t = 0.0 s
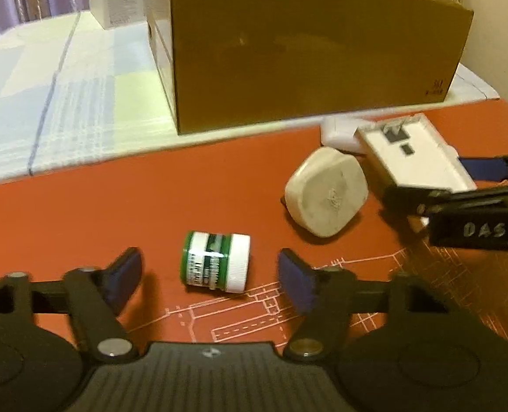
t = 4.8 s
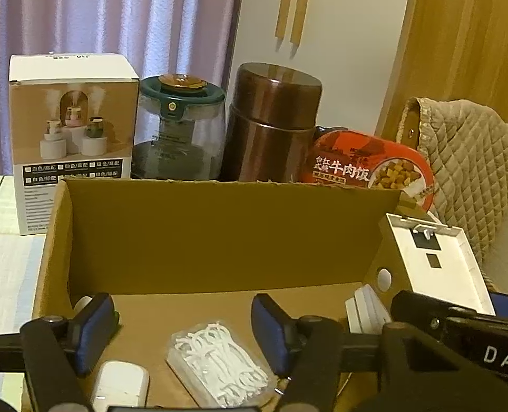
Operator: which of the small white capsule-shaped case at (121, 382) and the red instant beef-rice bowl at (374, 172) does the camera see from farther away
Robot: red instant beef-rice bowl
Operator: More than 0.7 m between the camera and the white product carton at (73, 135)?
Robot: No.
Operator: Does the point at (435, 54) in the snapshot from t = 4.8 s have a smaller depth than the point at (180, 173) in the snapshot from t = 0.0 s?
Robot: No.
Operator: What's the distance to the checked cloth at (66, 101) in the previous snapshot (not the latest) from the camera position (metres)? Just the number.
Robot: 0.276
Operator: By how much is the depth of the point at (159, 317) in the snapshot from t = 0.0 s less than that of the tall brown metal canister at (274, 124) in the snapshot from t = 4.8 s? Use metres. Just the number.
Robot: 0.302
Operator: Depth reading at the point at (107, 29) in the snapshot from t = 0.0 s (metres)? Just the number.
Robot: 0.407
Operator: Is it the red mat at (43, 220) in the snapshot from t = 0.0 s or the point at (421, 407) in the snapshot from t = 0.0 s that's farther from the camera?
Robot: red mat at (43, 220) in the snapshot from t = 0.0 s
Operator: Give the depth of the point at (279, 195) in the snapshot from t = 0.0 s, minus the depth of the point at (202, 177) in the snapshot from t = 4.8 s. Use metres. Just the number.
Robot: -0.243
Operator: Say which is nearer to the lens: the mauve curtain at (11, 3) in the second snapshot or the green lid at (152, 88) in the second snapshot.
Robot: green lid
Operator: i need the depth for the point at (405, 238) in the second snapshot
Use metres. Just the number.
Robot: 0.237
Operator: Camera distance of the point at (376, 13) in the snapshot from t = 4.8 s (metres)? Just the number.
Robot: 0.629
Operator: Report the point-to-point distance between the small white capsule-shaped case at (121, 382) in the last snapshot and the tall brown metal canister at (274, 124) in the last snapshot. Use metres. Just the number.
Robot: 0.328
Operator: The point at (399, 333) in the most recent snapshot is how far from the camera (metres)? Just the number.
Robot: 0.093
